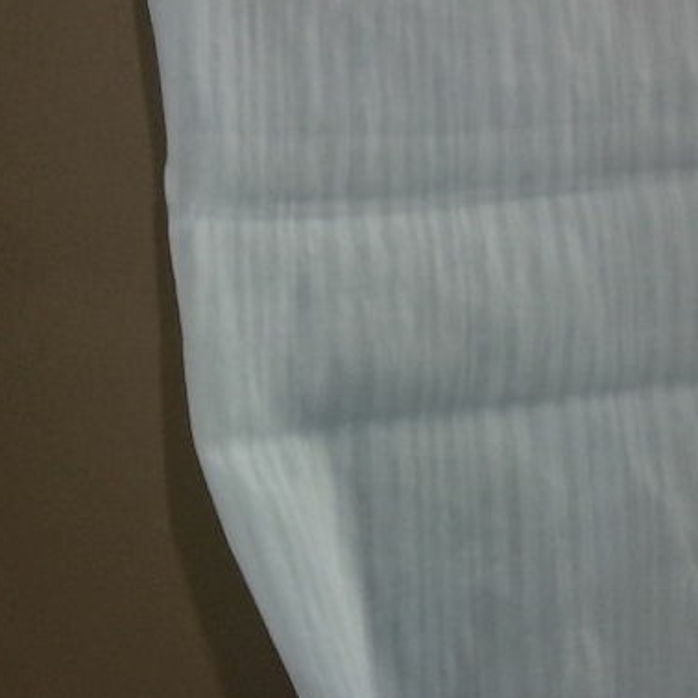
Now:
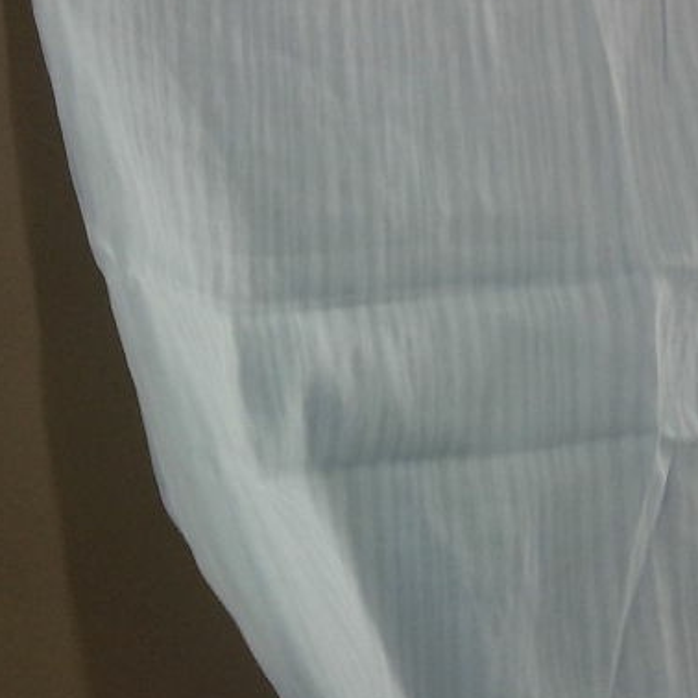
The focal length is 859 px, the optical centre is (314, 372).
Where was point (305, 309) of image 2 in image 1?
[473, 201]
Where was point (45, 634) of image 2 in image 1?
[171, 591]
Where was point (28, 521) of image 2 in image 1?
[148, 458]
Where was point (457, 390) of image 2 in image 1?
[662, 300]
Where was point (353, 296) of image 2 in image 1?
[532, 185]
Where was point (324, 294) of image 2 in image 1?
[496, 183]
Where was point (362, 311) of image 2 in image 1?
[544, 203]
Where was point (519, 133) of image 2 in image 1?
out of view
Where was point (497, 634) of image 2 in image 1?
out of view
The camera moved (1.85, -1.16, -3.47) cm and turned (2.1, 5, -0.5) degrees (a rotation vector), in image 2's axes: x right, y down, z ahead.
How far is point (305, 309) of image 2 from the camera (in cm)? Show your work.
In image 1: (473, 201)
Lens distortion: small
With the camera's turn undone = (473, 201) rotated by (-2.1, -5, 0.5) degrees = (397, 236)
Shift in x = 397 - 305 = 92 px
Pixels from centre = 397 - 314 = 83 px
Depth = (focal length * move right - pixels from centre * move ahead) / shift = (859 * 1.85 - 83 * (-3.47)) / 92 = (1589.15 - (-288.01)) / 92 = 1877.16 / 92 = 20.4 cm
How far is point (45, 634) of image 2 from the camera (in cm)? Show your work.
In image 1: (171, 591)
Lens distortion: small
With the camera's turn undone = (171, 591) rotated by (-2.1, -5, 0.5) degrees = (89, 628)
Shift in x = 89 - 45 = 44 px
Pixels from centre = 89 - 314 = -225 px
Depth = (focal length * move right - pixels from centre * move ahead) / shift = (859 * 1.85 - (-225) * (-3.47)) / 44 = (1589.15 - 780.75) / 44 = 808.4 / 44 = 18.4 cm
